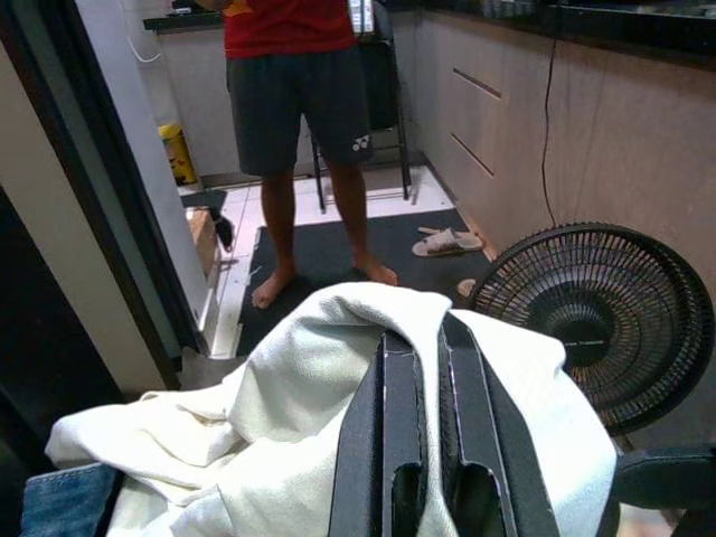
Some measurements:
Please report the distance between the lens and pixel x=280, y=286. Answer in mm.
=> The depth is 1371mm.
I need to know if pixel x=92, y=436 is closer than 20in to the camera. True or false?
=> True
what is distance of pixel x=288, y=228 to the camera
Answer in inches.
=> Depth: 52.6in.
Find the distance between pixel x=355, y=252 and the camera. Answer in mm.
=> About 1432mm from the camera.
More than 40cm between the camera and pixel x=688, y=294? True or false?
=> True
